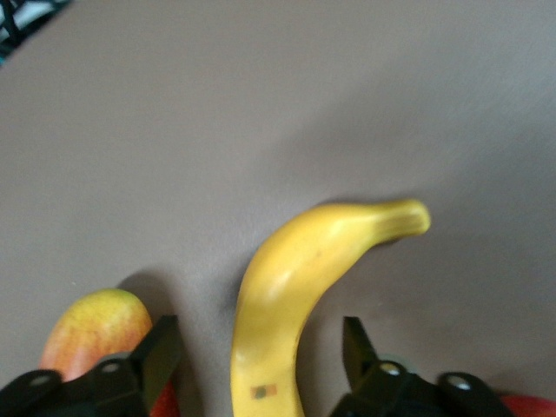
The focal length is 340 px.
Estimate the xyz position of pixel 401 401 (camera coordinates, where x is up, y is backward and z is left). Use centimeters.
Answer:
(-5.4, -9.6, -3.5)

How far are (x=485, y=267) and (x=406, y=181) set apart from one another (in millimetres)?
58

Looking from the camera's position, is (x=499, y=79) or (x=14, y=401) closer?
(x=14, y=401)

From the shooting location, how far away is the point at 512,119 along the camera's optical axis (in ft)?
0.54

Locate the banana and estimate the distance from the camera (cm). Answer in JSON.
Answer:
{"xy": [287, 304], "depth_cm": 15.2}

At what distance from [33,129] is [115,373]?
188 mm

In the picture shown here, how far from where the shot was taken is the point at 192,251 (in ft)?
0.65

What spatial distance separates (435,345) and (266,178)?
125mm

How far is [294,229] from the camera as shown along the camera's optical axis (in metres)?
0.16

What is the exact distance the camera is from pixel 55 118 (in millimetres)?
214

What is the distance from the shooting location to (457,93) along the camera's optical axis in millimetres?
168

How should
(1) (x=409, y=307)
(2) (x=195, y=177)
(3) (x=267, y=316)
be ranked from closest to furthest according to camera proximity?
(3) (x=267, y=316) < (1) (x=409, y=307) < (2) (x=195, y=177)

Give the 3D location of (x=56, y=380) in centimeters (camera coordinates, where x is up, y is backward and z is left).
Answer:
(-5.1, -10.2, 6.8)

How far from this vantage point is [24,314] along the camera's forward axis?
22.1cm

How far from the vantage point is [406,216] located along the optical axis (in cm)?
15.4

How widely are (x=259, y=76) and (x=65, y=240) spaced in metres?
0.16

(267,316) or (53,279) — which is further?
(53,279)

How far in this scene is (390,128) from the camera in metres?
0.17

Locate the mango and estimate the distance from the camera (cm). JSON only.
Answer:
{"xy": [95, 334], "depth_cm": 16.1}
